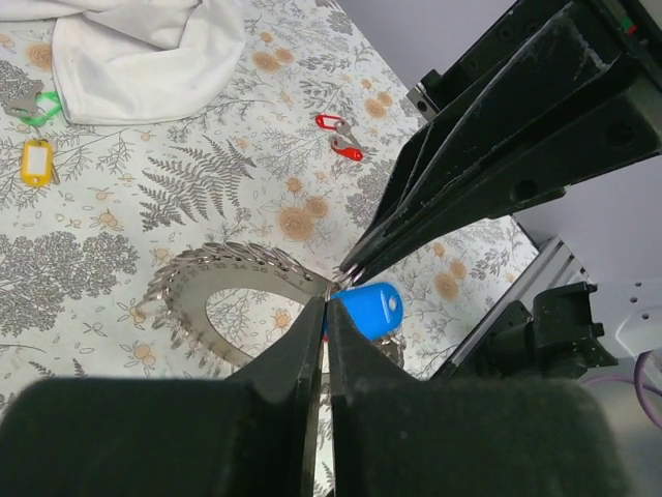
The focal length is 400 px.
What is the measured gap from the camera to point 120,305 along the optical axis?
348 mm

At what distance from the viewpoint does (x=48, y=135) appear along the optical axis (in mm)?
385

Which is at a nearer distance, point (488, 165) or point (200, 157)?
point (488, 165)

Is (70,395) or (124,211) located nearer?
(70,395)

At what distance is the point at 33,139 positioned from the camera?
0.376 m

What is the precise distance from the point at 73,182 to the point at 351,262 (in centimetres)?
33.1

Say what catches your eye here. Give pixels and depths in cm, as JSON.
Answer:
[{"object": "blue key", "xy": [367, 308], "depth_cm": 16.6}, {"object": "yellow key", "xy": [36, 163], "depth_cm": 36.5}, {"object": "red key", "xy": [343, 132], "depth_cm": 58.1}]

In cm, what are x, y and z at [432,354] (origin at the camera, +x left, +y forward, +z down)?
(-11.8, 47.9, 12.0)

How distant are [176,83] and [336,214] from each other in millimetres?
242

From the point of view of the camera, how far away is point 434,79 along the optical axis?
18.9cm

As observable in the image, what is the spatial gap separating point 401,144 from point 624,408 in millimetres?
519

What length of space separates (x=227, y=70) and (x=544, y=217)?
1.920 ft

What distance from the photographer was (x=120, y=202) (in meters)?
0.388

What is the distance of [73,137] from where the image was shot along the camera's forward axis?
0.396 metres

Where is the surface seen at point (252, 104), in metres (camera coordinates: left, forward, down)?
(0.106, 0.526, -0.196)

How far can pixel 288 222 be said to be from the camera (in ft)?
1.537

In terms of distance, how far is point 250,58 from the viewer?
0.563 metres

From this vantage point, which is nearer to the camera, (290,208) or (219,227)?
(219,227)
